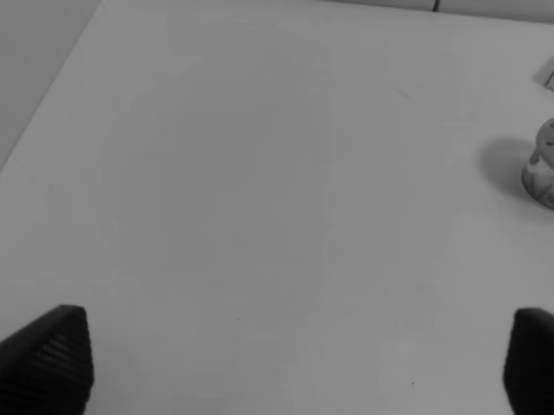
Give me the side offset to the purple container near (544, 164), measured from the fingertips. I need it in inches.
right: 9.9
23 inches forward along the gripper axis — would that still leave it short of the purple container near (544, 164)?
No
